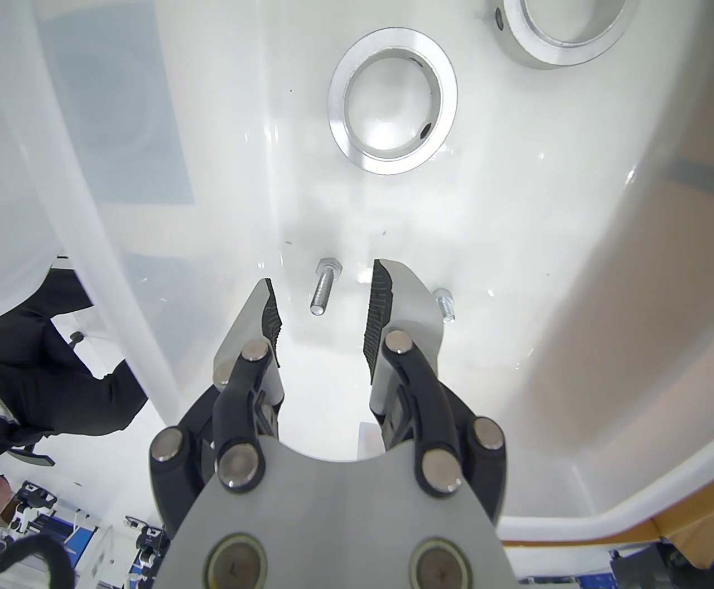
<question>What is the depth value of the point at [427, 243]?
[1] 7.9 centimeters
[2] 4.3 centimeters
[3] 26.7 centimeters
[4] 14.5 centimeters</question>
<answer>4</answer>
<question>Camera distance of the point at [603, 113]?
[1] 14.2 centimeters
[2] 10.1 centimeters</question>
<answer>2</answer>
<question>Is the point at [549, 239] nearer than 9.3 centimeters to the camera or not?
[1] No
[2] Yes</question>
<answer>1</answer>
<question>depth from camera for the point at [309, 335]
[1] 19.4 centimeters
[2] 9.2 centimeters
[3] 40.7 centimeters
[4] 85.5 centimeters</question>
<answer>1</answer>
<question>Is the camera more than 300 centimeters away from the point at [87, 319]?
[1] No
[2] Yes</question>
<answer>1</answer>
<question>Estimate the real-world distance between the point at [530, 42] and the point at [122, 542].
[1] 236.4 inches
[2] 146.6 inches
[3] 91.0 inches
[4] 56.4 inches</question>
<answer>1</answer>
